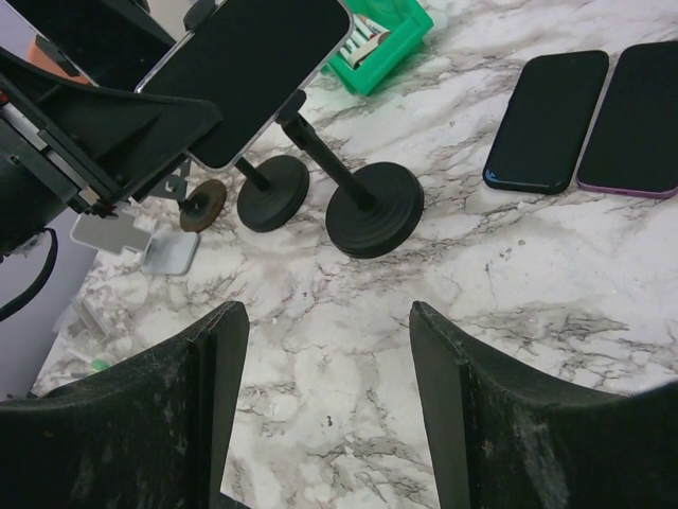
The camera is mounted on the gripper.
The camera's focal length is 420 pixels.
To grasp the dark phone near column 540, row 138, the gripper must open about 7.8 centimetres.
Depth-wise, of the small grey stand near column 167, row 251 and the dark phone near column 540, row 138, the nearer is the dark phone.
